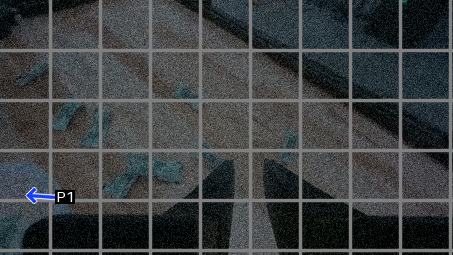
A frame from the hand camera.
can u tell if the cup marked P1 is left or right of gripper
Left.
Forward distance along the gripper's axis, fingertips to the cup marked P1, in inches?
About 2.8 in.
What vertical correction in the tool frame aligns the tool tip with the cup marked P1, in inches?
Down: 2.7 in.
